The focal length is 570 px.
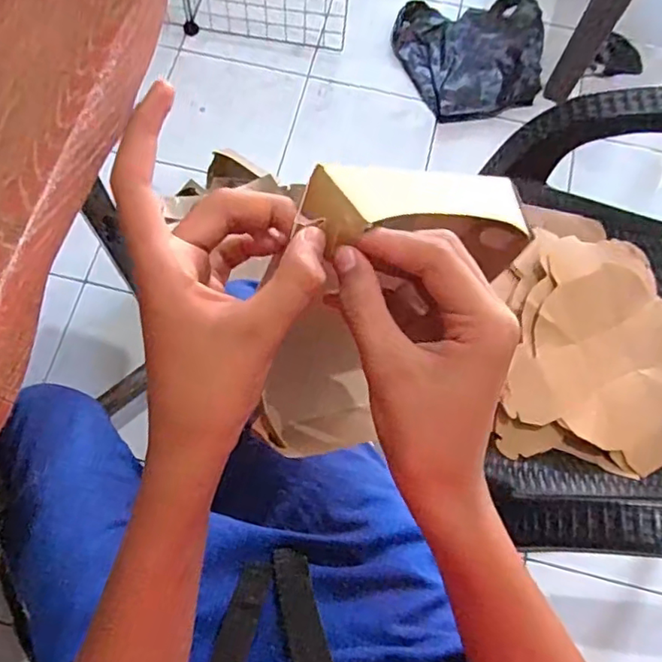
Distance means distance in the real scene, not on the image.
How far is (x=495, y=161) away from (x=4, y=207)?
0.732 meters

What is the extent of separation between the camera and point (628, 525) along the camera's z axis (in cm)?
57.6

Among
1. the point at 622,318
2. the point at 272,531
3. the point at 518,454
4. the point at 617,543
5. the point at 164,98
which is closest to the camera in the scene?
the point at 164,98

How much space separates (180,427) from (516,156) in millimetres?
740

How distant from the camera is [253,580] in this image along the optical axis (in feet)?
1.296

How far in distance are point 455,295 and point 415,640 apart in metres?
0.240

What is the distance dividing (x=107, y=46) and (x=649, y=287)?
2.564ft

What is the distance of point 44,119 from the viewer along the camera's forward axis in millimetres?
322

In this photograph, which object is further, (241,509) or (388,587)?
(241,509)

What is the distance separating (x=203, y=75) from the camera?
1.314m

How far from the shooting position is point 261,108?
130.7 cm

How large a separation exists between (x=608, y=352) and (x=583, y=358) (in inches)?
1.90

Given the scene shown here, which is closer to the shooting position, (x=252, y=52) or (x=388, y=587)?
(x=388, y=587)

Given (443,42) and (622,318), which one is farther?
(443,42)

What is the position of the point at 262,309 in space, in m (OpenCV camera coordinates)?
(-0.030, -0.009, 0.244)

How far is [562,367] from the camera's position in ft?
2.441

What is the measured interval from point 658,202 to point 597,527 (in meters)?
0.981

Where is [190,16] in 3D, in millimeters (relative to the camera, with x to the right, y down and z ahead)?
(-334, -735, 1376)

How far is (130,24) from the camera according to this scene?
34.9 cm

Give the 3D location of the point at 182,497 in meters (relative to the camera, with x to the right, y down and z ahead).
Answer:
(-0.071, 0.080, 0.264)

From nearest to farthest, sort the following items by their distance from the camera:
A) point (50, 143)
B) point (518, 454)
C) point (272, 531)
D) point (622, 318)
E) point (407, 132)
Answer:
point (50, 143) → point (272, 531) → point (518, 454) → point (622, 318) → point (407, 132)

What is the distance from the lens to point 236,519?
422mm

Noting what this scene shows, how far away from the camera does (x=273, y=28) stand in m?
1.334
